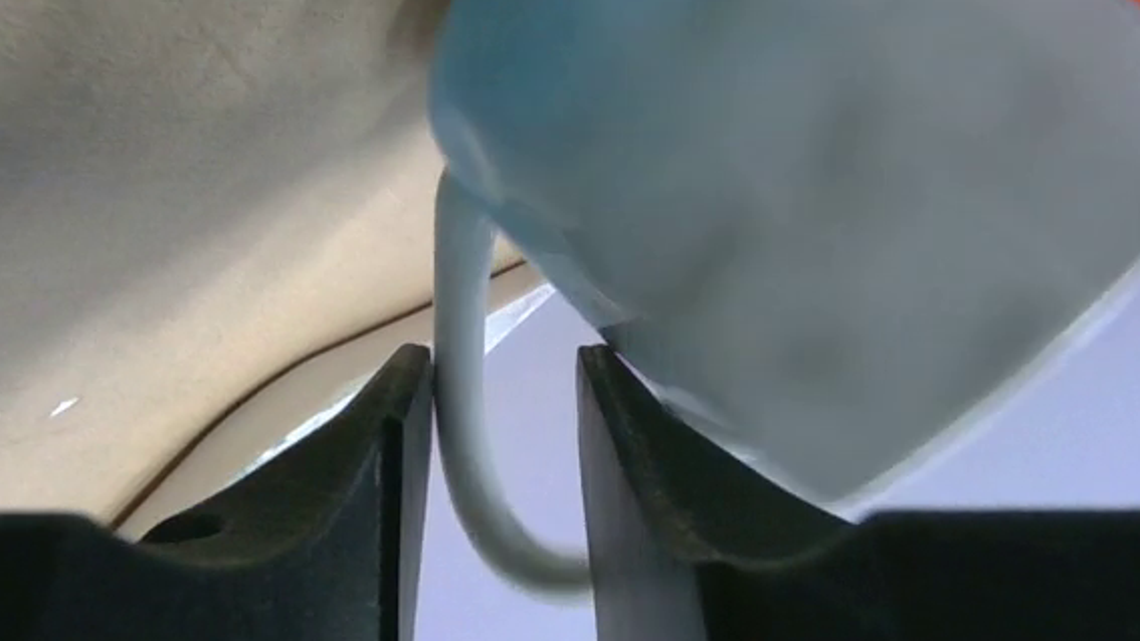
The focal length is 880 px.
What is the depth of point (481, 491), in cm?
13.4
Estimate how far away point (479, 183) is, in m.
0.13
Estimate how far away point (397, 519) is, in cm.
10.8
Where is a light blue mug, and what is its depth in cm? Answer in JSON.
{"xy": [833, 139], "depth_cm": 10.2}
